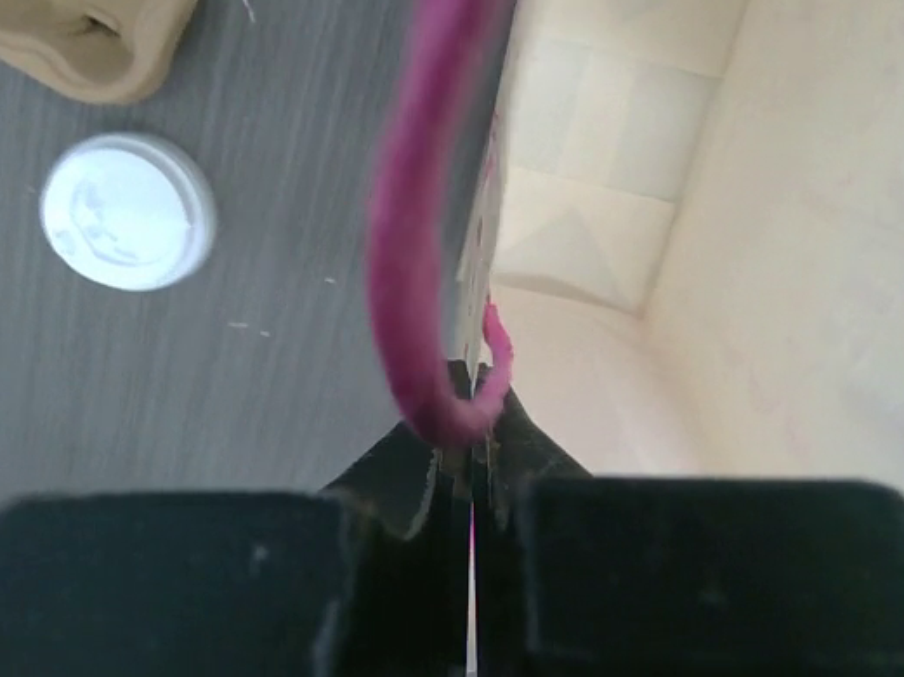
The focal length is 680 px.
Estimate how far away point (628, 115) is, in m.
0.360
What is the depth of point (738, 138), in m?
0.319
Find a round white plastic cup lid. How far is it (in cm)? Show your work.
Pixel: (129, 210)
Edge pixels: (40, 212), (214, 212)
Size in pixels = 214 − 40 = 174 px
Physical size ≈ 9.2 cm
Depth = focal length × physical size ÷ size in pixels = 680 × 9.2 ÷ 174 = 36.0 cm
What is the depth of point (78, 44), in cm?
33.7
